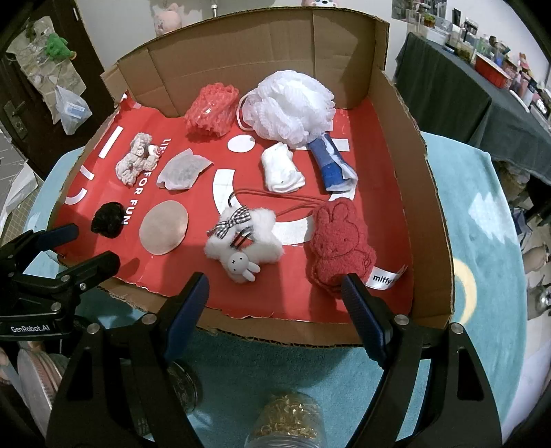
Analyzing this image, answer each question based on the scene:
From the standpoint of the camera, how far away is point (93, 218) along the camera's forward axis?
165 millimetres

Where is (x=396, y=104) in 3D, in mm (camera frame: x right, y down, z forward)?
(101, -94, 134)

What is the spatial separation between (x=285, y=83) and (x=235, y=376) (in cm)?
24.9

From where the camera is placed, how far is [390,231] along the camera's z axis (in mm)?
140

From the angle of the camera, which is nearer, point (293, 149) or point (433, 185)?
point (433, 185)

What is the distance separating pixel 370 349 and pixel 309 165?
0.169 m

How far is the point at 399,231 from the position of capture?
0.131 m

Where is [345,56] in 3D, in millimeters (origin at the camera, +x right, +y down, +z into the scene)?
(79, -181, 174)

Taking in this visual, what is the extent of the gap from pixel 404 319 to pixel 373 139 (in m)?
0.176

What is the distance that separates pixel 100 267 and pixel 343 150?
9.34 inches

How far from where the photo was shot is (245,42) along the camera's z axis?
175mm

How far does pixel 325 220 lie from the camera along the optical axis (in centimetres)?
14.1

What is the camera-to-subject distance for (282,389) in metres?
0.114

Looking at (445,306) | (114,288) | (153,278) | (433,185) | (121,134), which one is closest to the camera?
(445,306)

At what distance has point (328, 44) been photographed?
0.166m

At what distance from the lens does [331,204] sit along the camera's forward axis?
148 mm

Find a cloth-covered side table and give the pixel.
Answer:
(458, 90)

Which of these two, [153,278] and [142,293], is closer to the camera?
[142,293]
